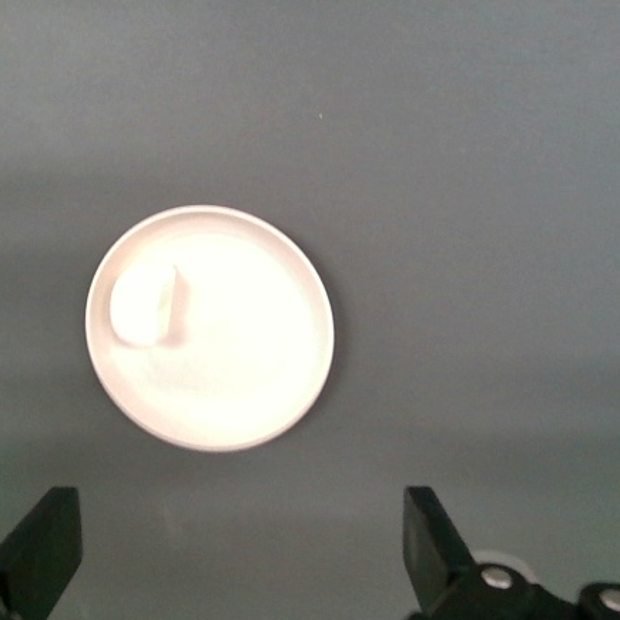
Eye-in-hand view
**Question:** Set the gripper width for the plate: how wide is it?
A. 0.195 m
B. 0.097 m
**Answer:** A

